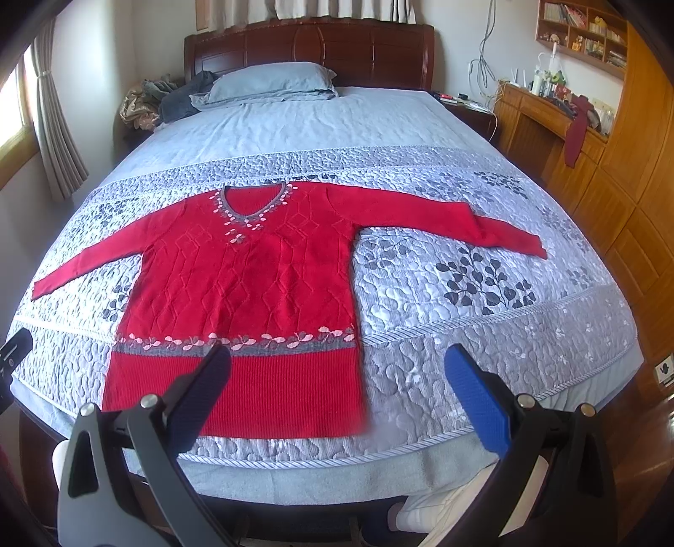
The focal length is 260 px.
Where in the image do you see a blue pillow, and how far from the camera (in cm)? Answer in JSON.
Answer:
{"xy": [269, 80], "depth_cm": 110.8}

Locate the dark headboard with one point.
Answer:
(311, 42)

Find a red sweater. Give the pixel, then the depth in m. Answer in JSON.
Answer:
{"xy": [252, 274], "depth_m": 0.418}

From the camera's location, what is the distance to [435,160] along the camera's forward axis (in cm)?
70.2

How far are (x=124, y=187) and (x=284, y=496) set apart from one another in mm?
1003

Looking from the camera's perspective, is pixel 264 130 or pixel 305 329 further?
pixel 264 130

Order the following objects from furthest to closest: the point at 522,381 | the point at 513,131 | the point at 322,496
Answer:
the point at 513,131 → the point at 522,381 → the point at 322,496

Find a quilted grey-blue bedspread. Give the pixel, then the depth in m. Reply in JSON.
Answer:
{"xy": [421, 295], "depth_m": 0.383}

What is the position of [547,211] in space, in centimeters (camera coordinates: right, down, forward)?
(61.2, -19.2, 55.5)

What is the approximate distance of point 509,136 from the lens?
5.187 feet

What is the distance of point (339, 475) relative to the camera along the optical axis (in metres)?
0.24

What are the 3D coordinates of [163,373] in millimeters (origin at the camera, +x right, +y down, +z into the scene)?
(-244, 135, 285)

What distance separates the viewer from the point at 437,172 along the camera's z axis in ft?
2.13

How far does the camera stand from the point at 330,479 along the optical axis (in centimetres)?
23.5

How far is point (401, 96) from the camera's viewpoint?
4.165ft

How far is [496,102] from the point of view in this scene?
5.180 feet

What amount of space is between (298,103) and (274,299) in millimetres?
1179

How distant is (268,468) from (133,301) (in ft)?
1.18

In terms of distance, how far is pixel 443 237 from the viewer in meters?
0.47

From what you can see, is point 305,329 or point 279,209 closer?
point 305,329

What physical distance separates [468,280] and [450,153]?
0.56m
